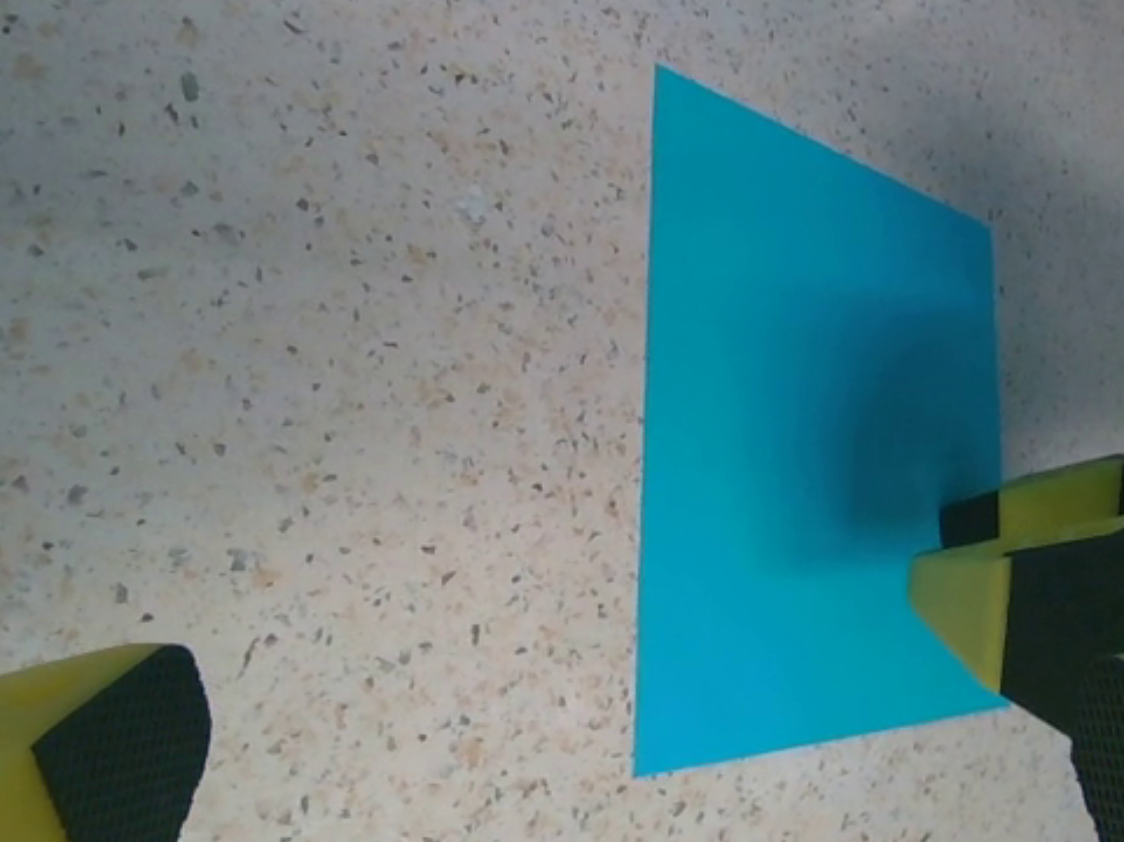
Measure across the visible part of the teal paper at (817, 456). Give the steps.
Physical span: about 18.7 cm
Edges: (817, 146), (817, 740)
Apparent span = 740 - 146 = 594 px
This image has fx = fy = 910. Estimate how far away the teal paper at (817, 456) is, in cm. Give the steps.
Distance = focal length * physical span / apparent span = 910 * 18.7 / 594 = 28.6 cm
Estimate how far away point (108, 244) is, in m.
0.160
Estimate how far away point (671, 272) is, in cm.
25.1
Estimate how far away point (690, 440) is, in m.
0.248
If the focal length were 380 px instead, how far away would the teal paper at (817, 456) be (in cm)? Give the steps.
Distance = focal length * physical span / apparent span = 380 * 18.7 / 594 = 12.0 cm
